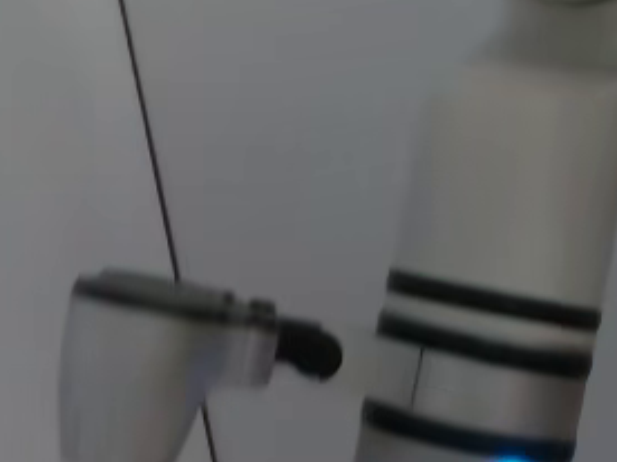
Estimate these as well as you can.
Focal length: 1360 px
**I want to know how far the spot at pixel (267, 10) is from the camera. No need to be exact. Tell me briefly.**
The depth is 77 cm.

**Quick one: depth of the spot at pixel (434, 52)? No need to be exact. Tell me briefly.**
Around 75 cm.

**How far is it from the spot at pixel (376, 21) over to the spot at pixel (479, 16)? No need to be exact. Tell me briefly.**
It's about 6 cm.

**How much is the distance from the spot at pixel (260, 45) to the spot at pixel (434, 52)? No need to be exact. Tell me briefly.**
My estimate is 10 cm.

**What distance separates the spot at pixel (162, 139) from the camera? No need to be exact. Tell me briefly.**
About 80 cm.

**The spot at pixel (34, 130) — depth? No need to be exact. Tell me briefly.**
The spot at pixel (34, 130) sits about 69 cm away.

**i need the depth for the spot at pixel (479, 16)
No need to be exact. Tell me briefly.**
Around 74 cm.

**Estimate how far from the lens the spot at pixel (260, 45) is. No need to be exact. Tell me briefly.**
Somewhere near 78 cm.

